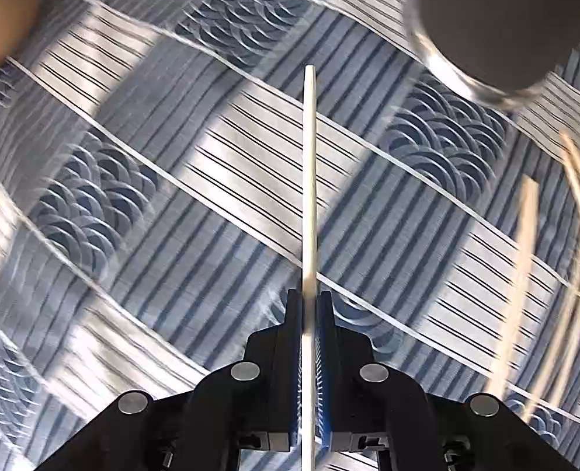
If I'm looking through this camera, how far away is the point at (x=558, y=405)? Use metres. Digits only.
0.195

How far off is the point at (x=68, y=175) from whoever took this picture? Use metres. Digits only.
0.208

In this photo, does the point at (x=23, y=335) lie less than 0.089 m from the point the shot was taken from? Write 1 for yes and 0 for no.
0

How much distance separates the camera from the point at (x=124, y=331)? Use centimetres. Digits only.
19.6

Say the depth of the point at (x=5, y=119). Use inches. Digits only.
8.4

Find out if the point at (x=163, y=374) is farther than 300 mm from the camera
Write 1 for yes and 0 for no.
0

